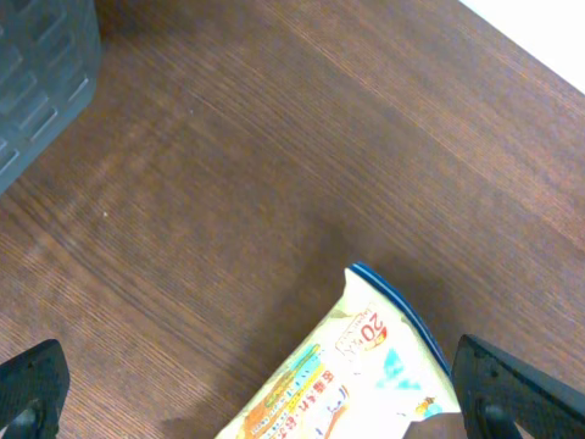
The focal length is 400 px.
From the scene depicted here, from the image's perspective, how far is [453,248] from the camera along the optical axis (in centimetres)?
34.8

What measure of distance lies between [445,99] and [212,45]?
218mm

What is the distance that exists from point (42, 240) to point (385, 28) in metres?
0.351

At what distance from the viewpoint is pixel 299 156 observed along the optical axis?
1.095 feet

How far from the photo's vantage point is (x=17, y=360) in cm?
7.5

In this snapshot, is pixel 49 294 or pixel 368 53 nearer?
pixel 49 294

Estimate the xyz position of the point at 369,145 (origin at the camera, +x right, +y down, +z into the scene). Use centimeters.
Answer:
(6.7, -6.4, 35.1)

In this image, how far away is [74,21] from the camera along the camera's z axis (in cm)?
20.9

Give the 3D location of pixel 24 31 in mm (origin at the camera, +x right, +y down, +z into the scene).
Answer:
(-126, -89, 176)

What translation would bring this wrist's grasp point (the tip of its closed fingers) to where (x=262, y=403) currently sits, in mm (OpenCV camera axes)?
(-12, 87, 165)

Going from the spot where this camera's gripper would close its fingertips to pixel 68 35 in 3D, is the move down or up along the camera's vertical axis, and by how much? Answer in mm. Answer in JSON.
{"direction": "up", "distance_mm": 137}

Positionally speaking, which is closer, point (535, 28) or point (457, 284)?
point (457, 284)

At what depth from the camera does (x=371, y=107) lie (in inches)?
14.12

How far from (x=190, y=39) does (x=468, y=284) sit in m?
0.316

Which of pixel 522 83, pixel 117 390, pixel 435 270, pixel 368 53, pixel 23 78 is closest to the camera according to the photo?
pixel 23 78

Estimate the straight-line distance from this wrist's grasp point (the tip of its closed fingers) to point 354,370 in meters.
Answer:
0.191

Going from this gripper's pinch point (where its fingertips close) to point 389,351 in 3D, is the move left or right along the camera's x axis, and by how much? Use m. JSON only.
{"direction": "right", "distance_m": 0.073}

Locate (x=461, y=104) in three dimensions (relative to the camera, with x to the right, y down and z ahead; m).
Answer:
(0.157, -0.108, 0.381)

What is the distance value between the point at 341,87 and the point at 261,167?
4.23 inches

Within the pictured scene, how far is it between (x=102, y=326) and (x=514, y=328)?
331mm

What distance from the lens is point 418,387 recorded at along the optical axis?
270mm

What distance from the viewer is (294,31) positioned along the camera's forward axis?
14.10 inches

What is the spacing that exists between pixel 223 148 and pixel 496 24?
30.7 centimetres

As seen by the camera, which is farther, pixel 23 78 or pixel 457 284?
pixel 457 284

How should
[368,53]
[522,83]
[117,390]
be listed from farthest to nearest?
[522,83] → [368,53] → [117,390]

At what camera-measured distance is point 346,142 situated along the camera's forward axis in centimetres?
34.7

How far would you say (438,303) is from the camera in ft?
1.098
